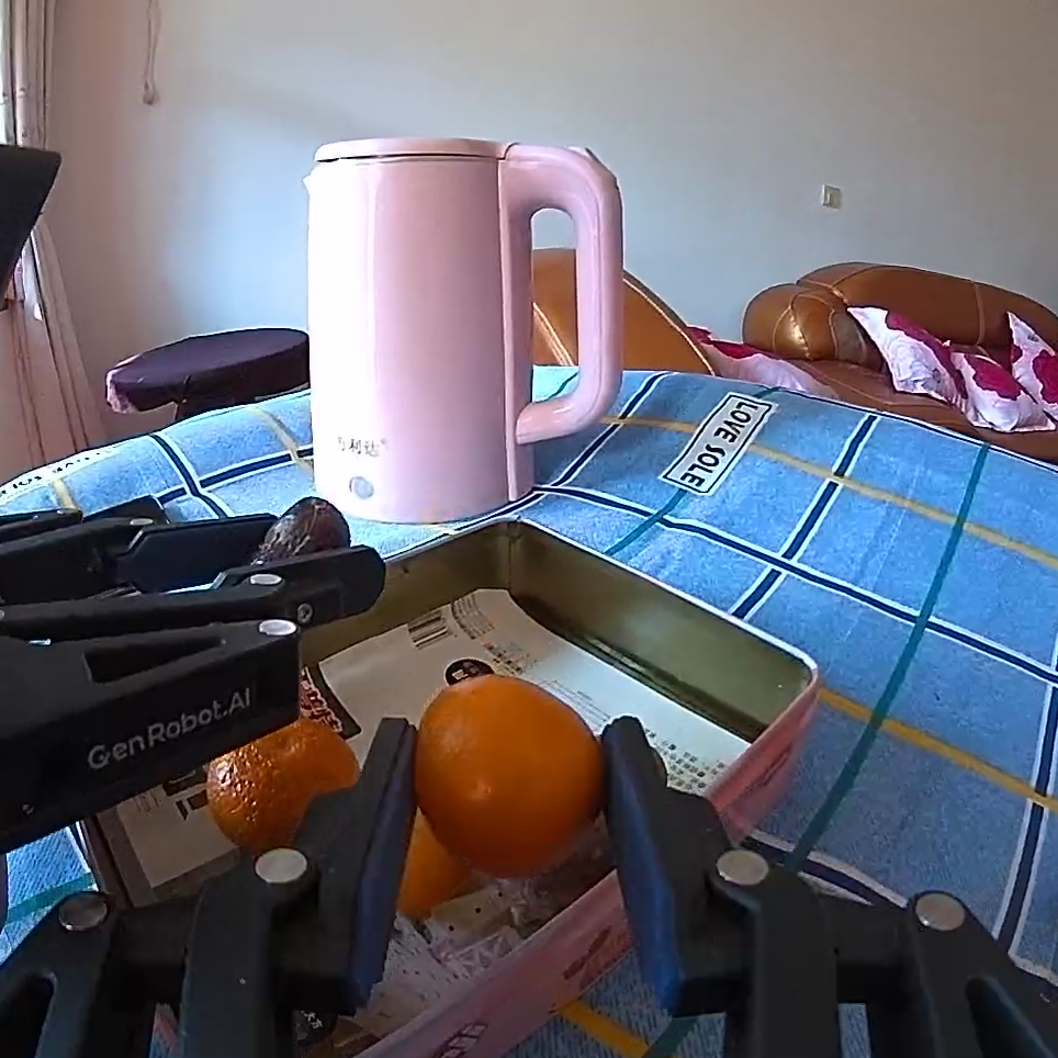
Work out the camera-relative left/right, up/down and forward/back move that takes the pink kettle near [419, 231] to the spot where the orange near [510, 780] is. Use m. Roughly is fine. 0.04 to the right; 0.21 down; 0.21 back
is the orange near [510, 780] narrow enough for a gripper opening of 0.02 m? no
